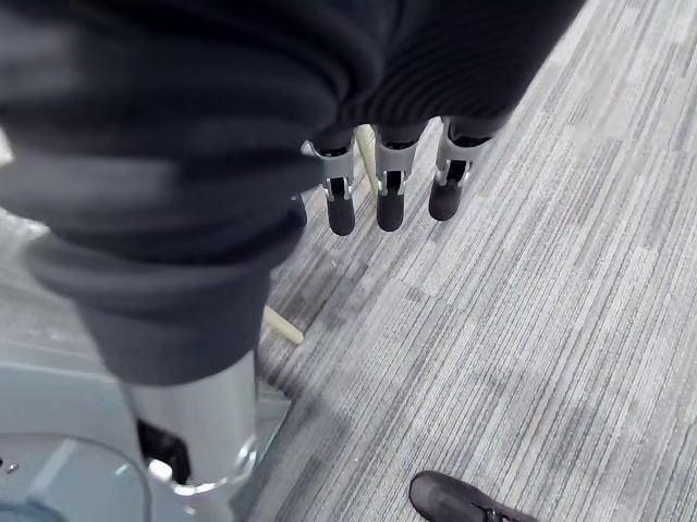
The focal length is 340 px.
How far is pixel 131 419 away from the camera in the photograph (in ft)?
0.966

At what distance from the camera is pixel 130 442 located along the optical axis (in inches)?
11.80

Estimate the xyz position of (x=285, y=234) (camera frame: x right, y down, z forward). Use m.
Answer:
(-0.009, -0.008, 0.065)

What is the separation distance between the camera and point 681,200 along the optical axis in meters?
0.550

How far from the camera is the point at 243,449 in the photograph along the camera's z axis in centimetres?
8.8

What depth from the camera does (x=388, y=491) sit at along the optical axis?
19.48 inches

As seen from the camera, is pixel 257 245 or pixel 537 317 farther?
pixel 537 317

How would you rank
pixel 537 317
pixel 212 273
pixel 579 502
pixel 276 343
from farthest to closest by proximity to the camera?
pixel 276 343 → pixel 537 317 → pixel 579 502 → pixel 212 273

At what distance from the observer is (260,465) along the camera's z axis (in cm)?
54.6

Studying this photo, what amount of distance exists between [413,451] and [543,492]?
17.1cm

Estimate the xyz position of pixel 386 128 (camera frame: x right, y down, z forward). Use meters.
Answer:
(0.019, -0.052, 0.120)

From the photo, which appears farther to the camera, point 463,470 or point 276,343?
point 276,343

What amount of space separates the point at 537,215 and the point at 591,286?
0.144 m

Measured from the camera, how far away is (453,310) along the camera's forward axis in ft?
1.865

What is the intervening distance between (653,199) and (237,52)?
753 millimetres

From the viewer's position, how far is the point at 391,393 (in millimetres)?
542

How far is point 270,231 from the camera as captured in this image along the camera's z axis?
0.063 m

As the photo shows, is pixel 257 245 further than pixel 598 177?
No

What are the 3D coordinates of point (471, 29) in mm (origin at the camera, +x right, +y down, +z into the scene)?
(24, -43, 60)

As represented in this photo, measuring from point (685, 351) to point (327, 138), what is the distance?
0.627 meters

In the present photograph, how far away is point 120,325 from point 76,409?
0.260 m

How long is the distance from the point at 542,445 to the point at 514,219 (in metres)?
0.360

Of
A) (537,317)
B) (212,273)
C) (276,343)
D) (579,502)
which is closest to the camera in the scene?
(212,273)
